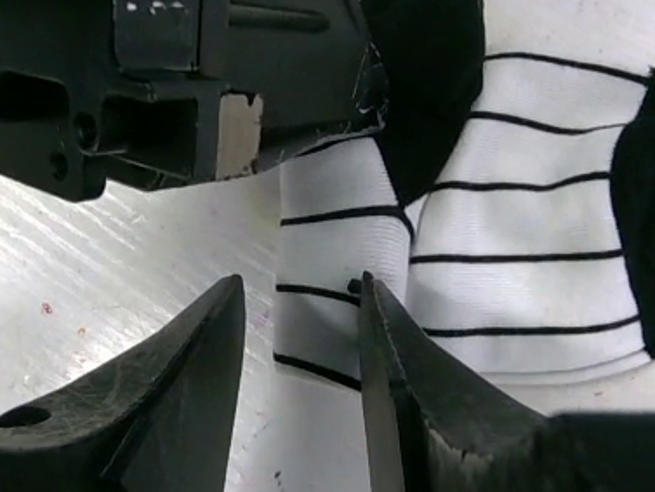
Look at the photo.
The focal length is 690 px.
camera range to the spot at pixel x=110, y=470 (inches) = 2.6
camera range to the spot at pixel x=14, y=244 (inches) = 7.2
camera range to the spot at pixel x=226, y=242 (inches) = 7.0
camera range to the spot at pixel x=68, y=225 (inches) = 7.2
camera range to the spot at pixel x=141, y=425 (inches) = 3.0
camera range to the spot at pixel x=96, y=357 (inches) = 7.0
